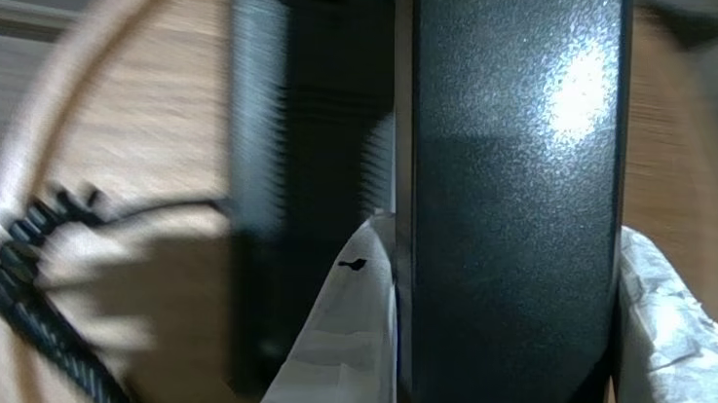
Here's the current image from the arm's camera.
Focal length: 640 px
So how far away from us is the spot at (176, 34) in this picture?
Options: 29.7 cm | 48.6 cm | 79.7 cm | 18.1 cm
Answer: 29.7 cm
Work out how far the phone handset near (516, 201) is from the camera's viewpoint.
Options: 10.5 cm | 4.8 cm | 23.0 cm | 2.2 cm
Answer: 10.5 cm
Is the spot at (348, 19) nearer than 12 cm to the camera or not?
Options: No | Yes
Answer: No
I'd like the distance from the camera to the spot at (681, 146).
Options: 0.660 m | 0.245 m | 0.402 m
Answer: 0.402 m
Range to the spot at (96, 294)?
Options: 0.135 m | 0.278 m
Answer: 0.278 m
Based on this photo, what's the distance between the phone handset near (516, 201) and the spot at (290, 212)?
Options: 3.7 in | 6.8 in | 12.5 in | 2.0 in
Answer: 6.8 in
